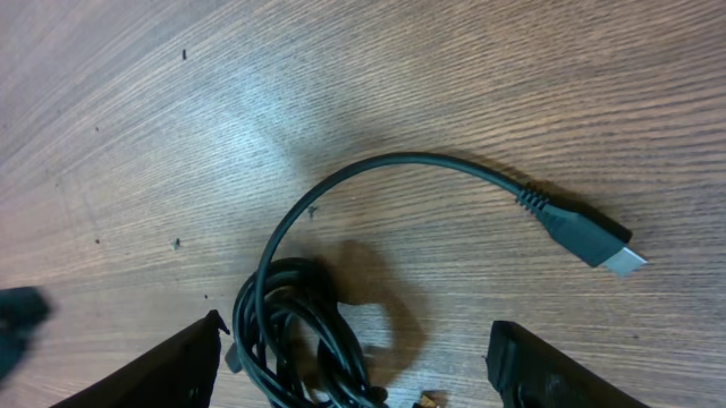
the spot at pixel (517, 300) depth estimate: 17.5 cm.
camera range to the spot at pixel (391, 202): 19.6 cm.
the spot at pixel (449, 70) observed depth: 17.0 cm.
